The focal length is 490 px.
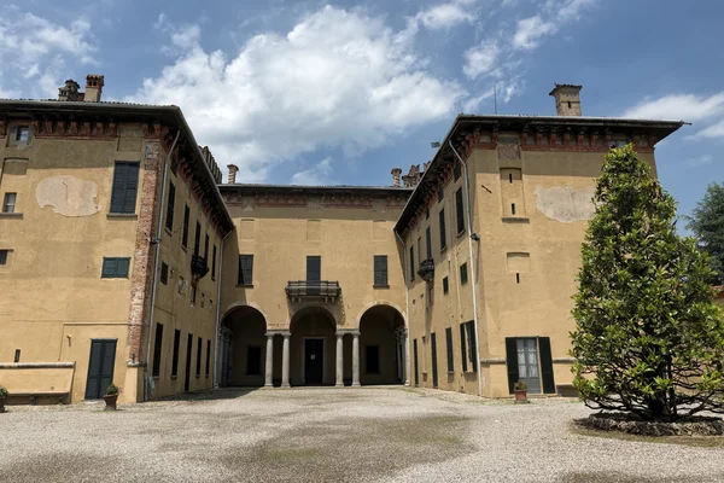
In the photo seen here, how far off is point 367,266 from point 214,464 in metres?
24.4

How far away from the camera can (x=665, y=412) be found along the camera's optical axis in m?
8.62

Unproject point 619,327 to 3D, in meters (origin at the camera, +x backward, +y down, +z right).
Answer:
(-8.99, 1.57, 4.68)

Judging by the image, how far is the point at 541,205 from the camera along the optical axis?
736 inches

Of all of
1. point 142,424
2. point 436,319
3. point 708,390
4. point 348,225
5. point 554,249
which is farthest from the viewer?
point 348,225

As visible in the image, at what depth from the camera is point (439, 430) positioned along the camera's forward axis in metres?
9.54

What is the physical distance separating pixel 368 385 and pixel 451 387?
1077 cm

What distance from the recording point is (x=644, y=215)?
9680 mm

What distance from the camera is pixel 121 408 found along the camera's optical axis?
13773mm

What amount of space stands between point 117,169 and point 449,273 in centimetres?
1381

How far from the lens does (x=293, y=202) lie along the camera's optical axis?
31.0 m

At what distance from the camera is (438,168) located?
22.4m

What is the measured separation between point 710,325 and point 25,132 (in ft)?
69.4

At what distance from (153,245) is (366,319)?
61.8 ft

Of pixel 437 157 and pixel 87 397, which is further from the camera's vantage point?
pixel 437 157

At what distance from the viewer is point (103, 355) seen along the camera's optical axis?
15.9 metres

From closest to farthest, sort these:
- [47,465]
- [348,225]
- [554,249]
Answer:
1. [47,465]
2. [554,249]
3. [348,225]

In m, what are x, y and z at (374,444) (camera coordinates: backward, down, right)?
(-7.89, 3.25, 0.20)

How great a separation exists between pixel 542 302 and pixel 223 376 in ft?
67.4

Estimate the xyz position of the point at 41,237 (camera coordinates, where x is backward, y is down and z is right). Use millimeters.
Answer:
(-16938, -145, -10972)

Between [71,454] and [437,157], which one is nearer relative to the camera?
[71,454]

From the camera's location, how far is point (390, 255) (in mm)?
30922

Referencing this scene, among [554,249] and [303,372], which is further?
[303,372]
